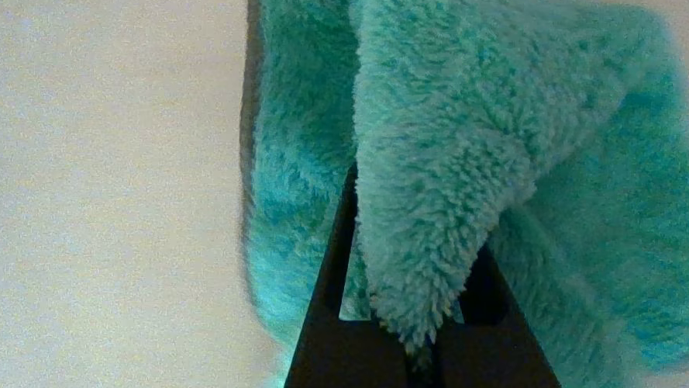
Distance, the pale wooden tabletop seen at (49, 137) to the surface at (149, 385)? 101 millimeters
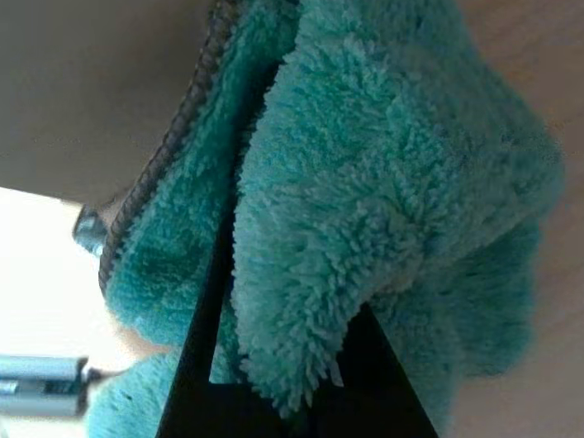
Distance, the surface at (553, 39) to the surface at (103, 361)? 202 millimeters
